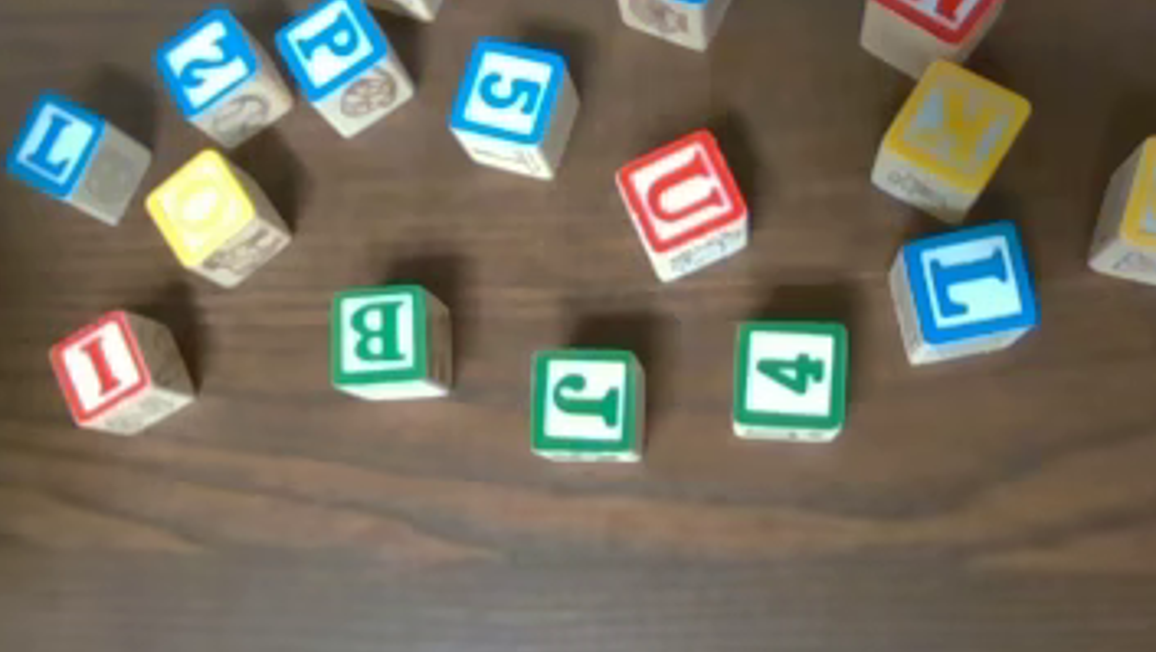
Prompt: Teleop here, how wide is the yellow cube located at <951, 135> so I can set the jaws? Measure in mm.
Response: 30

